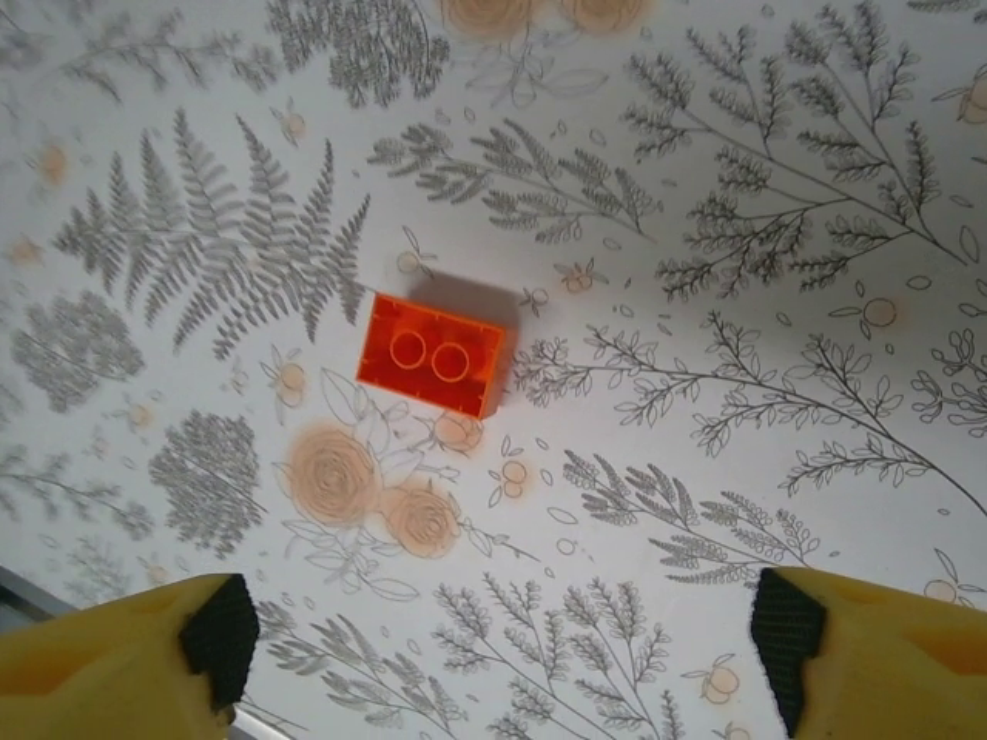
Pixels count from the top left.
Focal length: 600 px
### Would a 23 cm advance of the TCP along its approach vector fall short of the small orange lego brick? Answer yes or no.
No.

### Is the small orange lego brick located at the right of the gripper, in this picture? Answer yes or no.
No.

